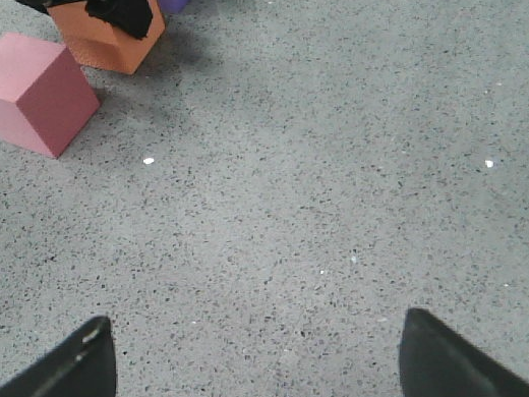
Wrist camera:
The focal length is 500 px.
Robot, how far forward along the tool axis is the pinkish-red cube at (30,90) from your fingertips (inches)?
9.8 inches along the approach axis.
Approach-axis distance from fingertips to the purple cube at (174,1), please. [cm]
Still 38.8 centimeters.
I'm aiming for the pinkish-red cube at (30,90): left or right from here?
Looks like left.
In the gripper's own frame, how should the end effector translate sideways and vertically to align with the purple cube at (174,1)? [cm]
The in-plane displacement from the gripper axis to the purple cube at (174,1) amounts to 7.9 centimeters left and 9.0 centimeters up.
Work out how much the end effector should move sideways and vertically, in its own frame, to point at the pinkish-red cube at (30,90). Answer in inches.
Move the gripper 6.2 inches left and 1.1 inches up.
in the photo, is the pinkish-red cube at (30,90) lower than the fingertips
No.
